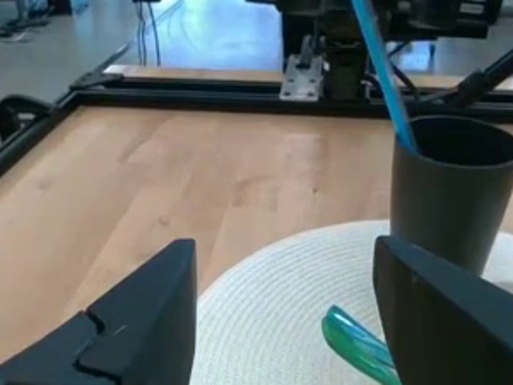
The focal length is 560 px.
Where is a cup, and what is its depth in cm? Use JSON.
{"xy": [457, 197], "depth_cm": 32.3}
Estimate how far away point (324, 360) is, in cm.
35.8
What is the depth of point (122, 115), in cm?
73.8
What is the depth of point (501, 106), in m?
0.685
